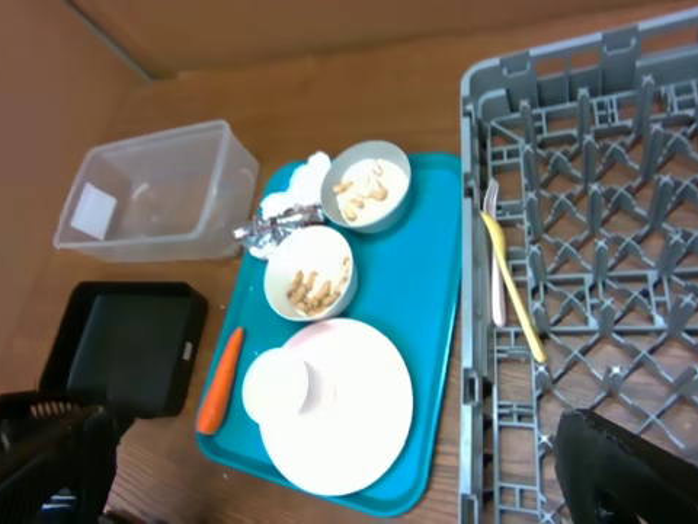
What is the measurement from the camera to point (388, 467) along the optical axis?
18.99 inches

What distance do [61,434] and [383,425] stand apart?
45.1cm

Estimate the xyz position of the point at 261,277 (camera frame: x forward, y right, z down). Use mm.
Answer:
(650, -122, 21)

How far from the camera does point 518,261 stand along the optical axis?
1.612 feet

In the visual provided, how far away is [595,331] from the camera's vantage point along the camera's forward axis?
0.444m

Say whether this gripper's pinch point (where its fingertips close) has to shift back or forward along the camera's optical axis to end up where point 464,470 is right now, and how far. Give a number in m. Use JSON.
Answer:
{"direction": "forward", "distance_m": 0.268}

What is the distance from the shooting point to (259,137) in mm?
769

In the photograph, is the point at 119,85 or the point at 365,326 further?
the point at 119,85

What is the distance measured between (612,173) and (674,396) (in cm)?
22.4

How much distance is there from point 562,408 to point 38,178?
0.952m

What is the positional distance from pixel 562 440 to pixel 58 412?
376mm

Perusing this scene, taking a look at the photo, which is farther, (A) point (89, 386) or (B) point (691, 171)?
(A) point (89, 386)

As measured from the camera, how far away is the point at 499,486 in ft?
1.392

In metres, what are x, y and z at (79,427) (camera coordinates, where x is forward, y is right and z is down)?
(0.082, -0.048, 0.029)

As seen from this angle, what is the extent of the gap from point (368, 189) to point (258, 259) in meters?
0.185

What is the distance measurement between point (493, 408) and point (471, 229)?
0.171 metres

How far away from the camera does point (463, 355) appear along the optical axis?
39.7cm

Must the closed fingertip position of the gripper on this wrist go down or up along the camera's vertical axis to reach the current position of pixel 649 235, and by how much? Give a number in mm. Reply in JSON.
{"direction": "up", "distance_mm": 60}

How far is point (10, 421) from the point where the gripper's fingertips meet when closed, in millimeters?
343

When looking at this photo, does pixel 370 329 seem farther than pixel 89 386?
No

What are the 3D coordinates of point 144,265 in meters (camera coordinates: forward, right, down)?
(0.768, -0.338, 0.006)

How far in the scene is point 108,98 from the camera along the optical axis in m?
0.986

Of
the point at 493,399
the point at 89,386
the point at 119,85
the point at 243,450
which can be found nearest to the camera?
the point at 493,399

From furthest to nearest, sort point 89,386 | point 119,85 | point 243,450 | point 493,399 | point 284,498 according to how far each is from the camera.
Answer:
point 119,85 → point 89,386 → point 243,450 → point 284,498 → point 493,399

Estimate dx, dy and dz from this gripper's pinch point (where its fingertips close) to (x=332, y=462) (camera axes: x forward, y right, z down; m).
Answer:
(0.411, -0.015, 0.180)

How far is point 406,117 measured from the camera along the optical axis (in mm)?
657

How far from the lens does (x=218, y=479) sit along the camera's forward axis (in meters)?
0.564
